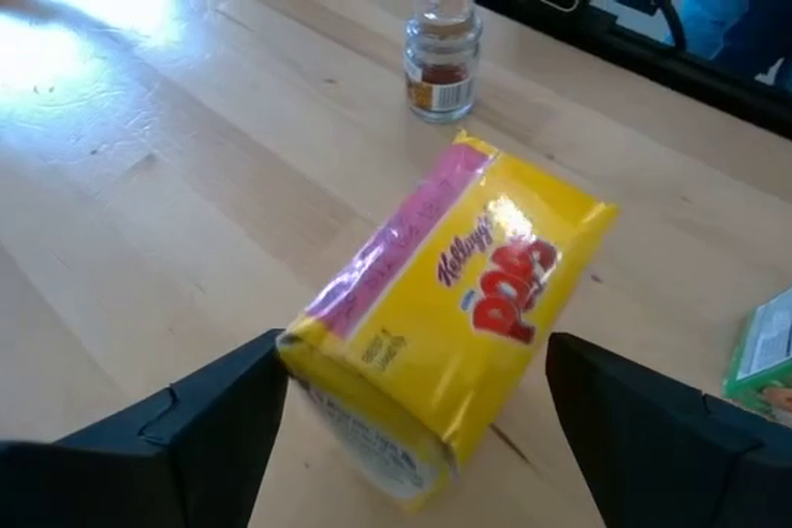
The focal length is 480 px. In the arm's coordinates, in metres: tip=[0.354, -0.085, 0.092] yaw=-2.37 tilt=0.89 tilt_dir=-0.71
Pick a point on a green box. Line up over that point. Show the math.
Green box: pixel (781, 382)
Spot straight below the gripper: (416, 351)
Offset right in the picture ≈ 0.129 m
Offset up in the picture ≈ 0.012 m, after correcting for the viewing angle (in raw pixels, the point is below the landing spot)
Picture right, in the arm's axes = (cos(yaw), sin(yaw)) = (cos(-2.37), sin(-2.37)) = (-0.717, -0.697)
Picture up, in the arm's axes = (-sin(yaw), cos(yaw)) = (0.697, -0.717)
Move = offset right × picture right + offset up × picture up = 0.129 × (-0.717, -0.697) + 0.012 × (0.697, -0.717) = (-0.084, -0.099) m
Goal = tip + move = (0.354, -0.085) + (-0.084, -0.099) = (0.270, -0.184) m
Length of the move = √((-0.084)² + (-0.099)²) = 0.130 m
Lined up to begin with (within 0.02 m)? 0.130 ≥ 0.02, so no
